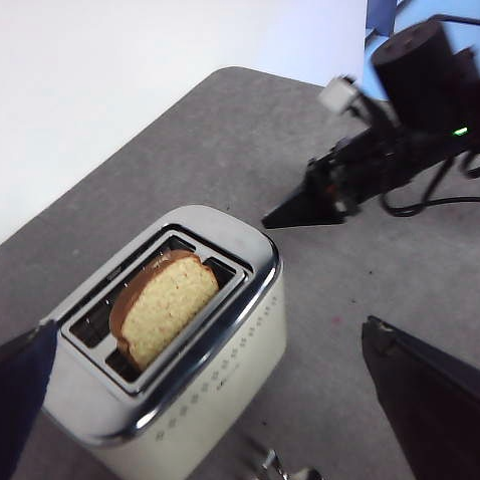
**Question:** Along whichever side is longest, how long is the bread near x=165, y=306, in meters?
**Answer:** 0.104 meters

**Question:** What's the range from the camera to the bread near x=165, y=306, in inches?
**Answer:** 15.6 inches

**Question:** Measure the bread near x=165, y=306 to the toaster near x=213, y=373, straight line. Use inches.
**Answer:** 2.8 inches

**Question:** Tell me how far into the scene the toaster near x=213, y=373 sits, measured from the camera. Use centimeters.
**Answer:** 39.8 centimeters

